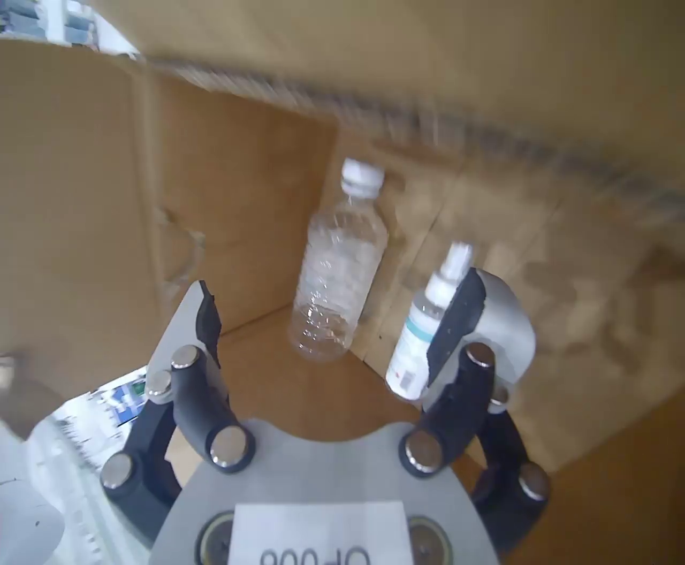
**How far back from the lens is the spot at 91,78 (millimeters)? Tell me briefly.**
Looks like 104 mm.

**depth of the spot at 109,146
Answer in millimeters. Tell me briefly.**
Depth: 123 mm.

**Range to the spot at 154,83 (millimeters)? Tell me briefly.**
Maybe 122 mm.

